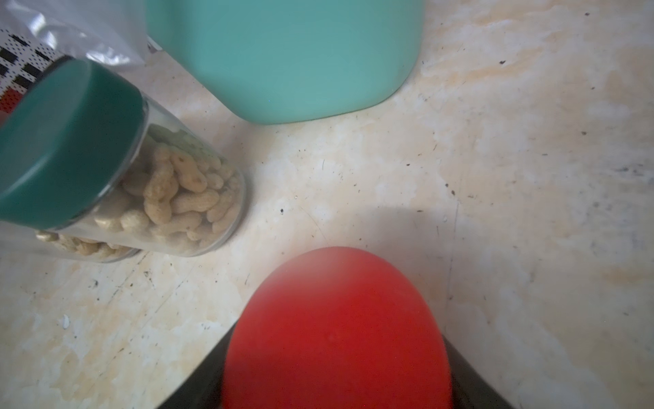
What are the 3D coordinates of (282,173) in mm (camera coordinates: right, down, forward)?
(-39, -22, 191)

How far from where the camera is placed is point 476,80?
0.527ft

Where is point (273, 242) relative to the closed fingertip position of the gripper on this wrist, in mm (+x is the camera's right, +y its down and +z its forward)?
(-42, -22, 76)

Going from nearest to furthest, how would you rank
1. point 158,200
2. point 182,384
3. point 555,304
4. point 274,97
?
1. point 182,384
2. point 555,304
3. point 158,200
4. point 274,97

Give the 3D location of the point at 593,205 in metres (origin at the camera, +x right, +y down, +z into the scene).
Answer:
(0.134, 0.002, 0.116)

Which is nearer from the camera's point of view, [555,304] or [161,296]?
[555,304]

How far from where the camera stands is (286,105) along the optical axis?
0.18 m

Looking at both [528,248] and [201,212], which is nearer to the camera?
[528,248]

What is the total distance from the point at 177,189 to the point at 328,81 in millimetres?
117

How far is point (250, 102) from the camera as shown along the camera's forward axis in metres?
0.18

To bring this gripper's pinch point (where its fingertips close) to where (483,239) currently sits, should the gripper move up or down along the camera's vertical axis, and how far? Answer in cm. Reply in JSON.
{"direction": "up", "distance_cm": 3.1}

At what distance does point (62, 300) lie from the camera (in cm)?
23.3

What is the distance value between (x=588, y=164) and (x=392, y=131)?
0.11 metres

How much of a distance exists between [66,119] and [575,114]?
260mm

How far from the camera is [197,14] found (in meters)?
0.12

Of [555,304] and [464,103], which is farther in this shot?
[464,103]

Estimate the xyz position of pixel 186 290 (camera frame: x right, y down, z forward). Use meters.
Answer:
(-0.115, 0.067, 0.184)

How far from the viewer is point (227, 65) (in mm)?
149

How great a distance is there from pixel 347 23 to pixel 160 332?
239 millimetres

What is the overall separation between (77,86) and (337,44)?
131 millimetres

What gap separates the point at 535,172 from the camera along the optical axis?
0.13 metres

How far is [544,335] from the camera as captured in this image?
0.11 meters

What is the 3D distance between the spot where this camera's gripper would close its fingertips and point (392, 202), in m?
0.09

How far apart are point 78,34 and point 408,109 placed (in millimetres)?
196

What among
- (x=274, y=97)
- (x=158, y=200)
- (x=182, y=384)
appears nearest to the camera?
(x=182, y=384)

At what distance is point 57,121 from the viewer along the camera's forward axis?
102 millimetres

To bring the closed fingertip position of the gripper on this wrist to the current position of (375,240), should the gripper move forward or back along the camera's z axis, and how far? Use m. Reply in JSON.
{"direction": "forward", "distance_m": 0.051}
